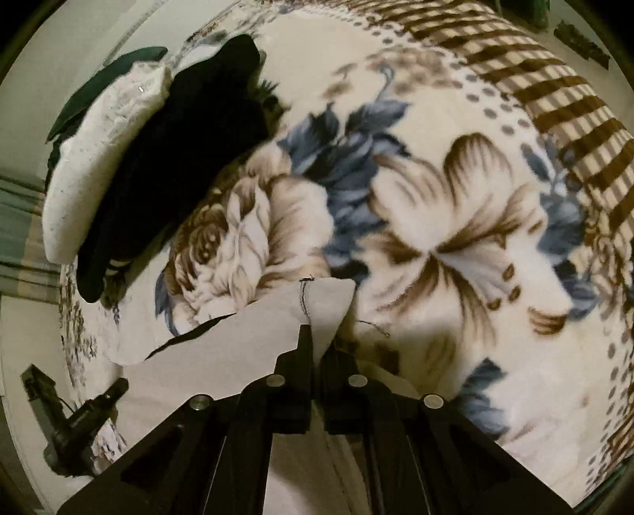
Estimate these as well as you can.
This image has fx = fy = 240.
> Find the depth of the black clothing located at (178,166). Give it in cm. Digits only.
19.7
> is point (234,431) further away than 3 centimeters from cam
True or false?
true
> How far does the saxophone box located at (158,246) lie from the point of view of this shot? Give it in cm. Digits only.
not in the image
